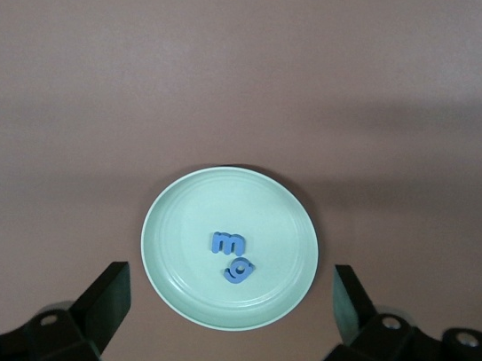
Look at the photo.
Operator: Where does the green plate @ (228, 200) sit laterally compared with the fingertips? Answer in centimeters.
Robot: left by 1.9
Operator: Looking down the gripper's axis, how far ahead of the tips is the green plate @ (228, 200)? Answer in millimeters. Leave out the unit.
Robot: 231
